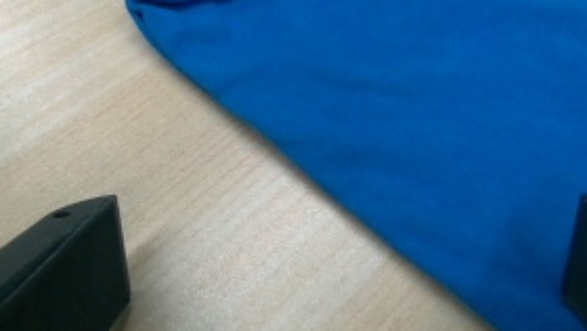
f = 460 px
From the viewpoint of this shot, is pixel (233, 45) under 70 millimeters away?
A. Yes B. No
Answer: B. No
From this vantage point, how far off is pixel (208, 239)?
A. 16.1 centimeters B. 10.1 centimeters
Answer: B. 10.1 centimeters
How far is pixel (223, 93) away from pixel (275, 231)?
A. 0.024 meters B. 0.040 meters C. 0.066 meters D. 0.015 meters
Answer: B. 0.040 meters
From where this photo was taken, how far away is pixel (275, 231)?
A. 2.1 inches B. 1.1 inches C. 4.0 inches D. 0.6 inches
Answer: C. 4.0 inches
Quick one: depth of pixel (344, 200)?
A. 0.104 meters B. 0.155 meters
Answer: A. 0.104 meters
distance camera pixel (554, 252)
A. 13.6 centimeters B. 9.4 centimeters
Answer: B. 9.4 centimeters
